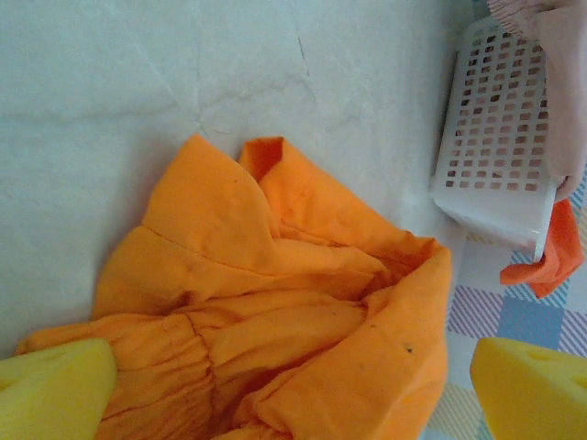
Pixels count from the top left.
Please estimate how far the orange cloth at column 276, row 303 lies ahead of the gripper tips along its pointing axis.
Still 40 mm.
